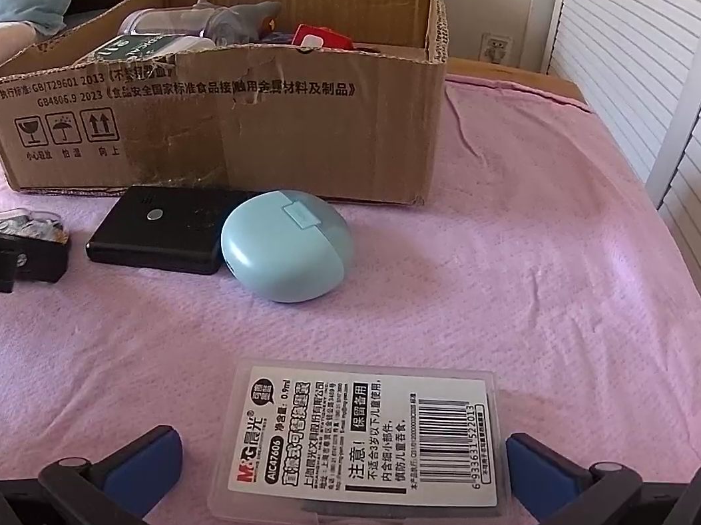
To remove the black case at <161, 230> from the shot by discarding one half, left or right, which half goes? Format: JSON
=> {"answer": "left"}
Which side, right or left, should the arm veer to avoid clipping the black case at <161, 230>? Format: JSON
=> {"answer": "right"}
